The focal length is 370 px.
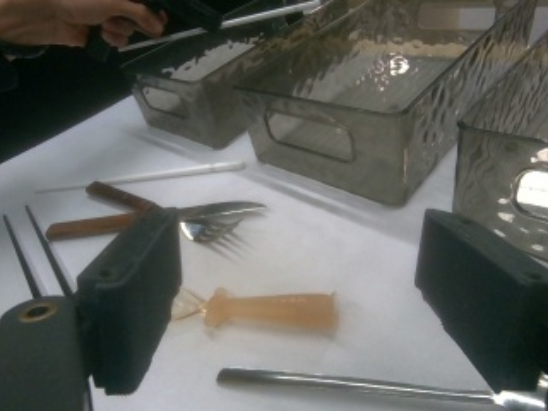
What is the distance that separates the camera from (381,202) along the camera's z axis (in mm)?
275

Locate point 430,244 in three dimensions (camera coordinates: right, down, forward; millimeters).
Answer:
(39, 10, 94)

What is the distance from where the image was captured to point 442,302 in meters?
0.090

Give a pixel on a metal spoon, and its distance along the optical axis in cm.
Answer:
[365, 387], 17.7 cm

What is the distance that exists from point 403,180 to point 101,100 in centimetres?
112.6

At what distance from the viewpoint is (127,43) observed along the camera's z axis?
434mm

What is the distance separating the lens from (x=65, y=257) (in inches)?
12.19

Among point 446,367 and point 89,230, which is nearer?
point 446,367

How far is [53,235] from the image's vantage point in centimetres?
32.8

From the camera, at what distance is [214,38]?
20.03 inches

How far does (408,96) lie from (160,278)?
368 millimetres

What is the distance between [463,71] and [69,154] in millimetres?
438

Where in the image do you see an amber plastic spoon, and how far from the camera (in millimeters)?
[271, 310], 217 millimeters

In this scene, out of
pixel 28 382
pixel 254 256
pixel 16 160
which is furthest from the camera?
pixel 16 160

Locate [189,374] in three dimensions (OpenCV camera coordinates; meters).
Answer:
(-0.048, 0.095, 0.207)

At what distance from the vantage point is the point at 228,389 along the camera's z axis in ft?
0.642

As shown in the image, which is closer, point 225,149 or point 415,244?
point 415,244

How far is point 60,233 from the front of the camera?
1.070ft

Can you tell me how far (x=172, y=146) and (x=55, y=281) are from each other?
190 millimetres
